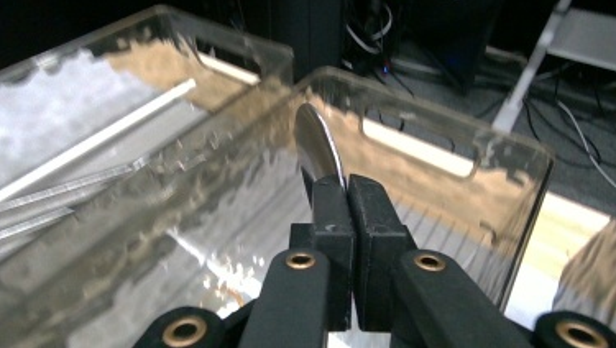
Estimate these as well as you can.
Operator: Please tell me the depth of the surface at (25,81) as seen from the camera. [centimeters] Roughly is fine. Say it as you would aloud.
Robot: twenty-six centimetres
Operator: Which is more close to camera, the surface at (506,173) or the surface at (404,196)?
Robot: the surface at (506,173)
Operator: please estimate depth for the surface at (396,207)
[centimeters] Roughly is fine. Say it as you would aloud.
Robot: twenty-six centimetres
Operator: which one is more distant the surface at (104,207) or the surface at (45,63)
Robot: the surface at (45,63)
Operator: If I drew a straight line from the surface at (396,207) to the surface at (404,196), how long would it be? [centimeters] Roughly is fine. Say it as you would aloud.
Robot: one centimetre
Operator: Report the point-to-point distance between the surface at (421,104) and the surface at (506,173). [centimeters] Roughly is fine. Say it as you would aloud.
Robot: seven centimetres
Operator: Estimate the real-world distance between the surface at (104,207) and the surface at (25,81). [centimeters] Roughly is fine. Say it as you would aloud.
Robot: sixteen centimetres
